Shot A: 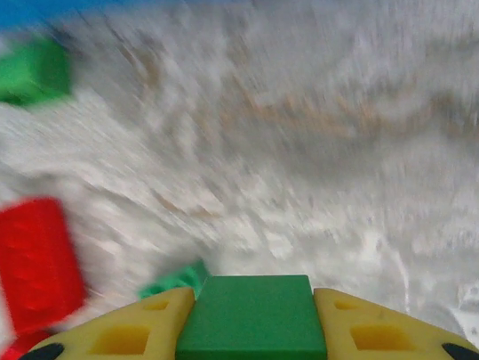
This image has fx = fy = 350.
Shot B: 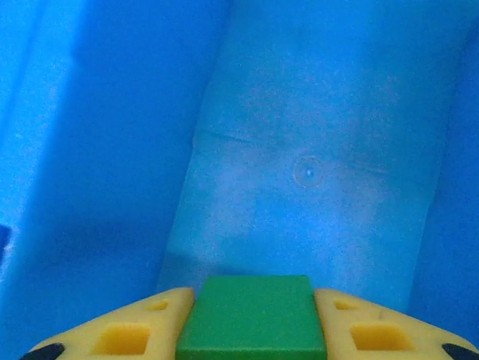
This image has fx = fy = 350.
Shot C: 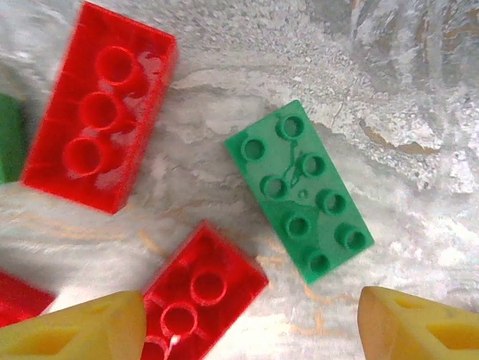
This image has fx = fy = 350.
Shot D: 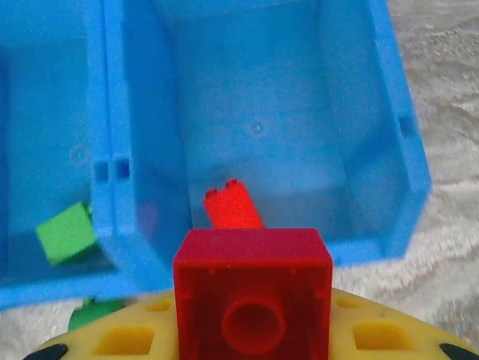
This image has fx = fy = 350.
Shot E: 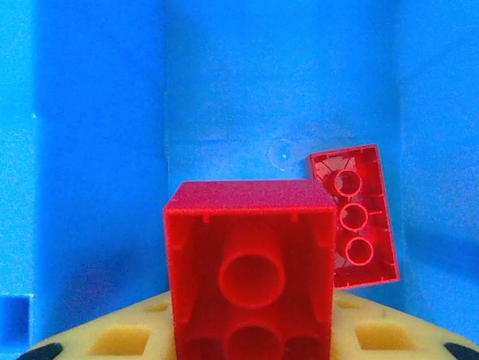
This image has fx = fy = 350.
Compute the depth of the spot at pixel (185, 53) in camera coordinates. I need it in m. About 0.188 m.
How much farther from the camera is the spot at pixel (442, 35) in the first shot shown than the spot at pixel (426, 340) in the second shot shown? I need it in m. 0.104 m.
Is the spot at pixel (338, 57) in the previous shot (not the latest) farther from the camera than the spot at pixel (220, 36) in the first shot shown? Yes.
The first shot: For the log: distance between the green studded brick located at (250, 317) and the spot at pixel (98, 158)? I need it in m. About 0.148 m.
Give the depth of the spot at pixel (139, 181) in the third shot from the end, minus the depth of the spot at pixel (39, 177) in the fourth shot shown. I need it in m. -0.154 m.
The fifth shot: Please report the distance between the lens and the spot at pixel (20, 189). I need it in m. About 0.079 m.
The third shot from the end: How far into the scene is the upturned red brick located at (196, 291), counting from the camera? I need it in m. About 0.124 m.
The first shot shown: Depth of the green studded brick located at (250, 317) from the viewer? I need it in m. About 0.079 m.
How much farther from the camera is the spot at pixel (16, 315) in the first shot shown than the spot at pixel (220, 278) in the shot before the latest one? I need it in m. 0.110 m.
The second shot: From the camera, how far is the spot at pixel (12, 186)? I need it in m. About 0.078 m.
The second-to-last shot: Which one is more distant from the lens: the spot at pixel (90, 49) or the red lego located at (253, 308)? The spot at pixel (90, 49).
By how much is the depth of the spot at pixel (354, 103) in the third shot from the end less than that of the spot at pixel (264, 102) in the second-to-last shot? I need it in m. 0.140 m.
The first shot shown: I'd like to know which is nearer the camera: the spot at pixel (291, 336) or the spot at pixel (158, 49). The spot at pixel (291, 336).
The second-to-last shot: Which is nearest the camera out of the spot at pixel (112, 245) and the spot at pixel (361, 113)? The spot at pixel (112, 245).
